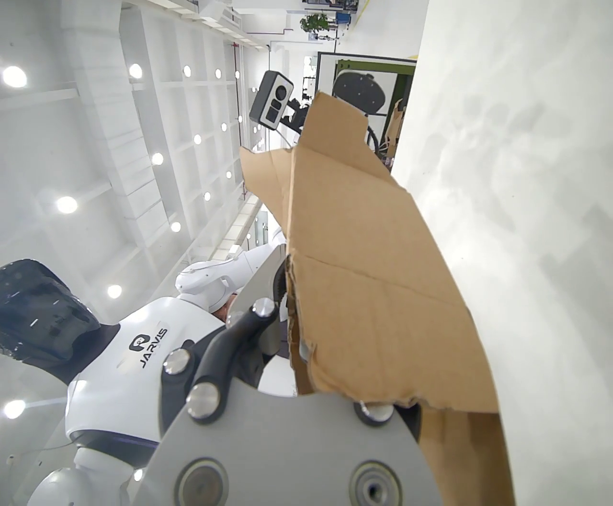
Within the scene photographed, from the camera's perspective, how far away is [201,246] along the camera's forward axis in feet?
20.338

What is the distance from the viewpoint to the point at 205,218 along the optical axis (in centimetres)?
646.3

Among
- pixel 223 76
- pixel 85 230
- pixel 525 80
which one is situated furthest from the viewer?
pixel 223 76

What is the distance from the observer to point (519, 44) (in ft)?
0.743

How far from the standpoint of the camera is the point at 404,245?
108 mm

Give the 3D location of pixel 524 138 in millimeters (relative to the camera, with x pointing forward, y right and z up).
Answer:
(229, 251, 113)

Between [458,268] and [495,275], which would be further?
[458,268]

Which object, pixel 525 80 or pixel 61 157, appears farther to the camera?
pixel 61 157

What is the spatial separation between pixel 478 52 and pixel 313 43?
22.797ft

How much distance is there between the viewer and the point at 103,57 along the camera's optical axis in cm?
336.9

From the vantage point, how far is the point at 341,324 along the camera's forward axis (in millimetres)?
72

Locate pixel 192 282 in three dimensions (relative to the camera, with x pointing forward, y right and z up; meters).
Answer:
(0.592, -0.276, -0.109)

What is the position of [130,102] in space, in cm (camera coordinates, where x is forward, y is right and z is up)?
(402.4, -310.3, 256.5)

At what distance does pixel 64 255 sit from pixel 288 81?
15.974 ft

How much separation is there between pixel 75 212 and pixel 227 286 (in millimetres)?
4563

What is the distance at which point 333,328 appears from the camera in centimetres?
7.0

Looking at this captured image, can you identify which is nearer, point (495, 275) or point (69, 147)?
point (495, 275)

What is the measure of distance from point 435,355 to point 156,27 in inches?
256.54

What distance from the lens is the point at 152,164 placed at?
4878 millimetres

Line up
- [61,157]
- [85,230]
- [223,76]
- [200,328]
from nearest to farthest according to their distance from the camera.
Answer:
[200,328]
[61,157]
[85,230]
[223,76]

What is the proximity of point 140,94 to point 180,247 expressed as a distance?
333.8 cm

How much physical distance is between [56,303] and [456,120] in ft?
2.631

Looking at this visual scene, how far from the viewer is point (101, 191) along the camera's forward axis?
389.9cm
